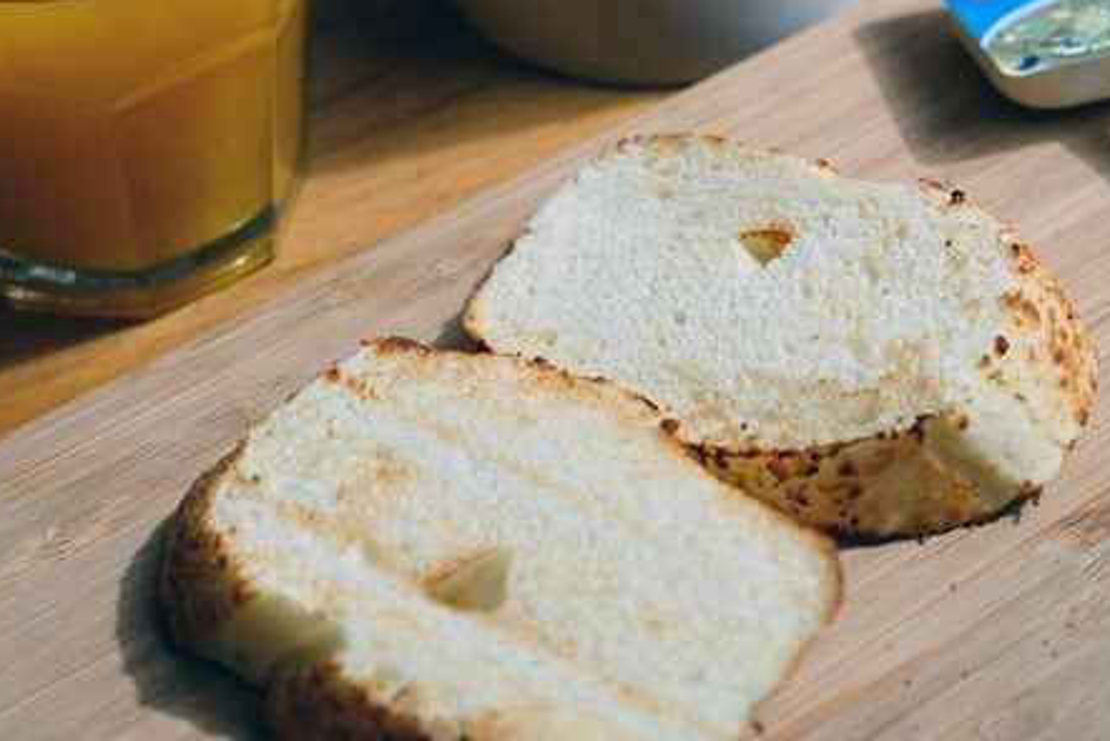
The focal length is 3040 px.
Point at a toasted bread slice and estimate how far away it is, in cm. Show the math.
Location: (488, 594)
Endpoints: (172, 523), (794, 659)
Apparent size = √((794 − 172)² + (659 − 523)²) = 637 px
Actual size ≈ 9.8 cm
Distance = focal length × actual size ÷ apparent size = 3040 × 9.8 ÷ 637 = 46.8 cm
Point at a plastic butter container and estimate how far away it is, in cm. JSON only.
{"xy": [1068, 16], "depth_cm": 57.7}
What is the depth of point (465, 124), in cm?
59.8
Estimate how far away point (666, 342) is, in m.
0.51
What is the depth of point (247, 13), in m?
0.53
